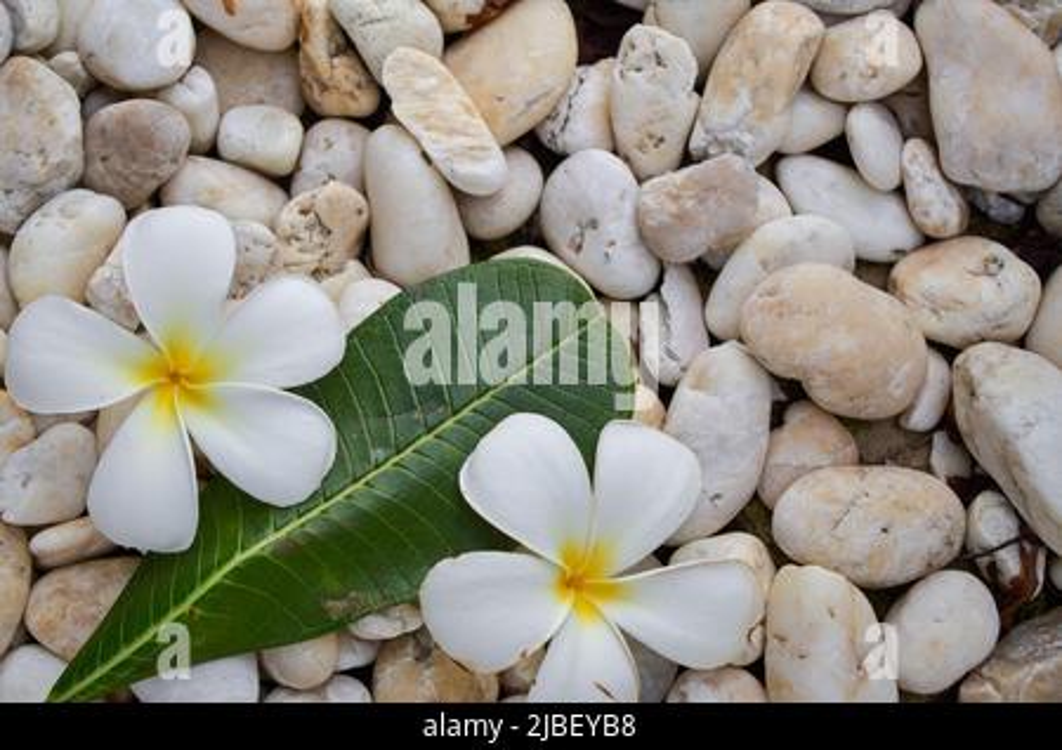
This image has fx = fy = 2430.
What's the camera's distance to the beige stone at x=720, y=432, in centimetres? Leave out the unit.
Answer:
58
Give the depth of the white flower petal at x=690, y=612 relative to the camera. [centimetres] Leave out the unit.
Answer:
55
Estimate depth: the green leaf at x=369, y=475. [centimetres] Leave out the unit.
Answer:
57
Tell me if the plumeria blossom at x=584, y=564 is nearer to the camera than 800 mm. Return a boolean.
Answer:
true
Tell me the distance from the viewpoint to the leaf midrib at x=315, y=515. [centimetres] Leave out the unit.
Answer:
56
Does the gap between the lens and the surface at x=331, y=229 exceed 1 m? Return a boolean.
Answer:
false
